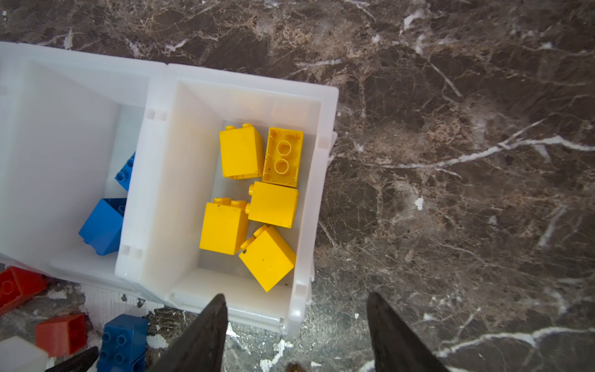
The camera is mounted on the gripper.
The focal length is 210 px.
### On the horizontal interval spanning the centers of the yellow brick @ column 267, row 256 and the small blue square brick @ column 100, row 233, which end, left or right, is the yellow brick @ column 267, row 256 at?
right

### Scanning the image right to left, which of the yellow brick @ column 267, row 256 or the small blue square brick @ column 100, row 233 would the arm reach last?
the small blue square brick

